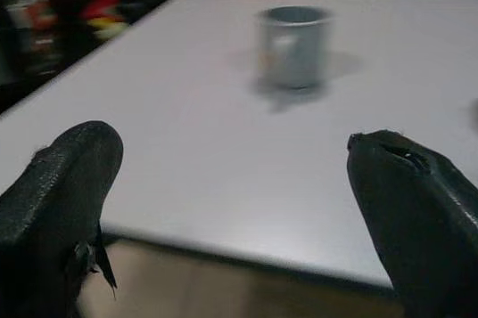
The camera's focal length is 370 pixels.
Edge to edge, the mug spans 7 centimetres.
